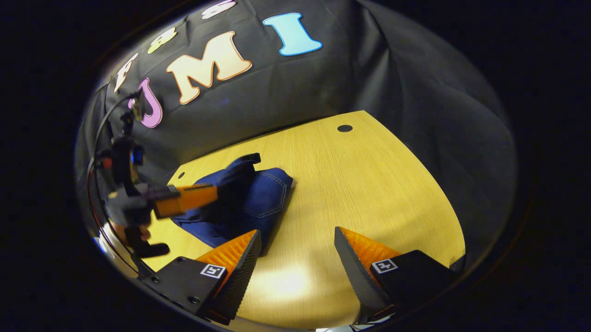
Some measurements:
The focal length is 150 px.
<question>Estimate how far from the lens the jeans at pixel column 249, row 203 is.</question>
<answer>approx. 0.300m</answer>
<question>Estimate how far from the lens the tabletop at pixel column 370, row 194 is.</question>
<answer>approx. 0.277m</answer>
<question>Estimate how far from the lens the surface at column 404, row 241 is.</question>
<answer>approx. 0.175m</answer>
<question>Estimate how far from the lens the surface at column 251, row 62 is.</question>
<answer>approx. 0.407m</answer>
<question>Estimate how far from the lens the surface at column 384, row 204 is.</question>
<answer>approx. 0.248m</answer>
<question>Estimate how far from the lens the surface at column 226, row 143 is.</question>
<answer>approx. 0.665m</answer>
